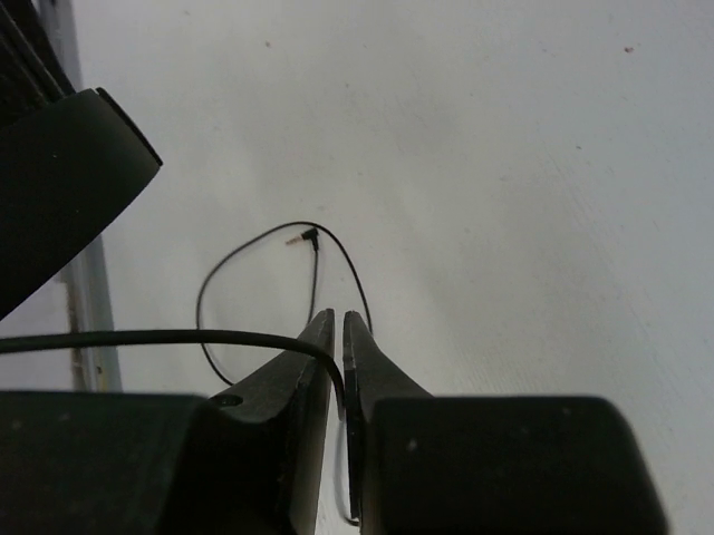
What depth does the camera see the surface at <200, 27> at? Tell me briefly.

The camera is separated from the surface at <200, 27> by 0.468 m.

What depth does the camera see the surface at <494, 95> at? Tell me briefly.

The camera is separated from the surface at <494, 95> by 0.372 m.

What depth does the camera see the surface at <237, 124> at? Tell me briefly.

The camera is separated from the surface at <237, 124> by 0.416 m.

